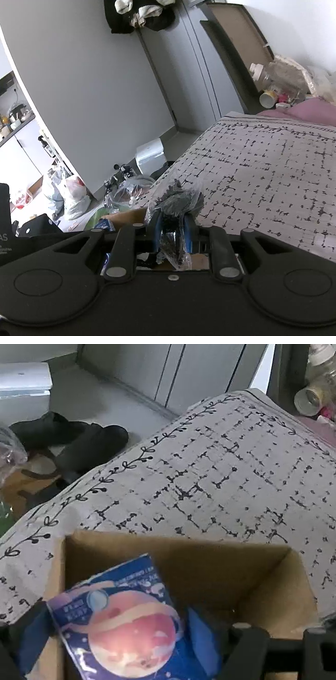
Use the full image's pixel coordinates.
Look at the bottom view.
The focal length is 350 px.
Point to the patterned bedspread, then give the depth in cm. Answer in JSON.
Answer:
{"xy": [240, 477], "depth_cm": 40.8}

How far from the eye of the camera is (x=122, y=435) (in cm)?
110.0

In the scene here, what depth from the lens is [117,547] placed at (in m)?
0.196

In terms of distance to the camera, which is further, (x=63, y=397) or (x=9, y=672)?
(x=63, y=397)

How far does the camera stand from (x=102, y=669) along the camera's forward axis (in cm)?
12.2

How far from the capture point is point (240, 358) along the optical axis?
42.19 inches

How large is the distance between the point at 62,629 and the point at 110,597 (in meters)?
0.024

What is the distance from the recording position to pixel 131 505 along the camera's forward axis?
12.90 inches

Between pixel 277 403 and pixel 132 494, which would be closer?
pixel 132 494

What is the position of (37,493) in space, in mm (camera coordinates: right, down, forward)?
(-354, -53, 887)

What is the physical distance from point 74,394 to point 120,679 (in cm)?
133.4

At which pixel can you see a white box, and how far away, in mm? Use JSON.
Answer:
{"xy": [19, 388], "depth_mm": 987}

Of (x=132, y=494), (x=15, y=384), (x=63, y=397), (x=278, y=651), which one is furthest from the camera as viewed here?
(x=63, y=397)

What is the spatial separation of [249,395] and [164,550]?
0.454 m

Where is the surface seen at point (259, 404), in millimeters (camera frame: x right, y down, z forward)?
(161, -185, 559)

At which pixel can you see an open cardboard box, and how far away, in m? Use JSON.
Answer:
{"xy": [194, 556], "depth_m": 0.214}

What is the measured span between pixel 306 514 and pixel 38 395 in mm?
930

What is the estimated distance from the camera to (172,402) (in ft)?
4.303

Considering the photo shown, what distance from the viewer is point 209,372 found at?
115.8cm

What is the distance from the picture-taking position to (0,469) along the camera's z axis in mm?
874
